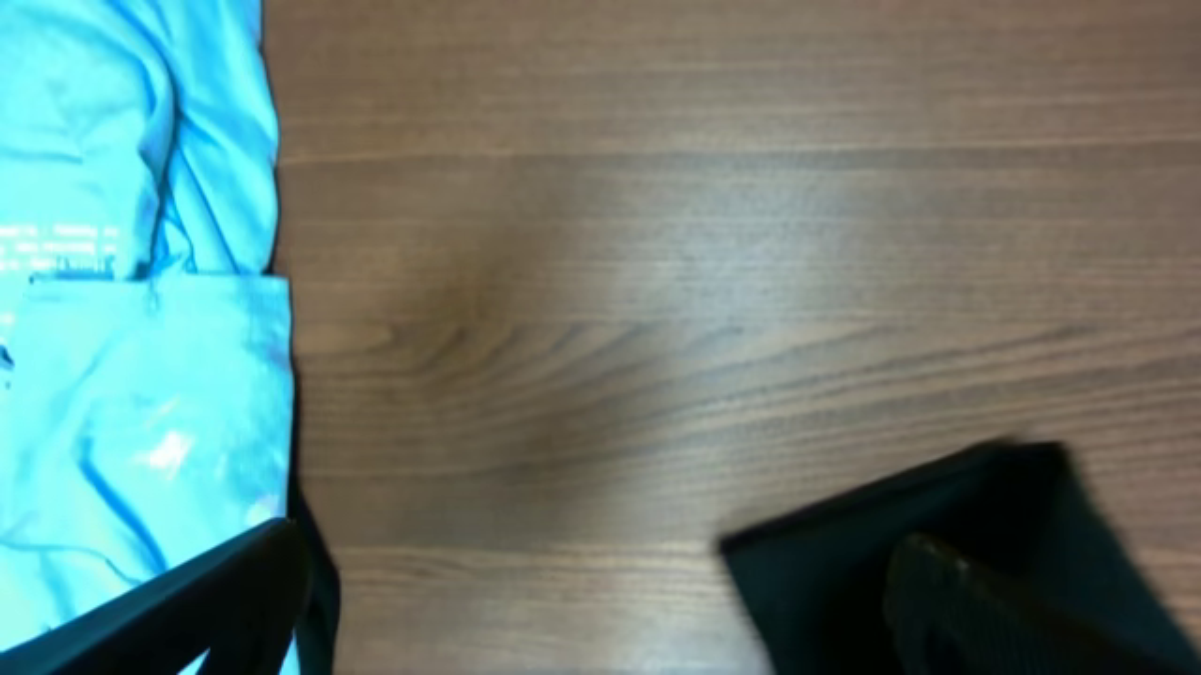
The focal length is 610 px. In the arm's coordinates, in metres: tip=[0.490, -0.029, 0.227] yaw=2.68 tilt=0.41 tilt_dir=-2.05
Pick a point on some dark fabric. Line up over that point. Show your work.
Dark fabric: pixel (995, 497)
Going straight down, the gripper lands at: (598, 380)
Gap right in the picture ≈ 0.216 m
Gap up in the picture ≈ -0.062 m
Picture right, in the arm's axes = (cos(yaw), sin(yaw)) = (cos(2.68), sin(2.68)) = (-0.895, 0.445)
Picture up, in the arm's axes = (-sin(yaw), cos(yaw)) = (-0.445, -0.895)
Move = gap right × picture right + gap up × picture up = 0.216 × (-0.895, 0.445) + (-0.062) × (-0.445, -0.895) = (-0.166, 0.152) m
New position = tip + move = (0.490, -0.029) + (-0.166, 0.152) = (0.324, 0.123) m
Length of the move = √((-0.166)² + 0.152²) = 0.225 m
Already lined up (within 0.02 m)? 0.225 ≥ 0.02, so no
